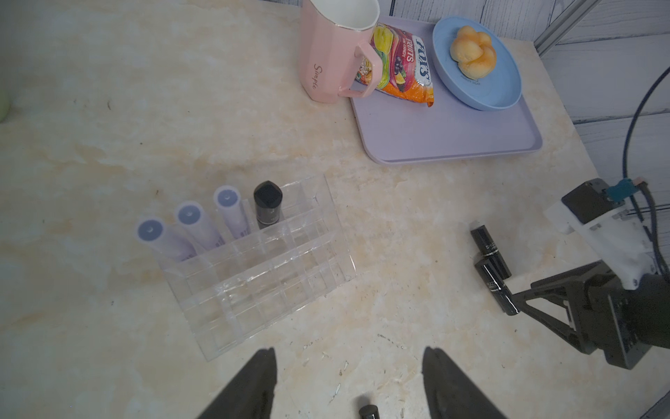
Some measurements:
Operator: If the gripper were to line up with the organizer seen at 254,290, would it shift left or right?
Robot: left
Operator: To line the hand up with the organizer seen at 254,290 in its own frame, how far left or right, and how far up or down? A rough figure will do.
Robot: left 9 cm, then down 8 cm
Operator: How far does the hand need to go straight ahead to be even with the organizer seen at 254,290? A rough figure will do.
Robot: 12 cm
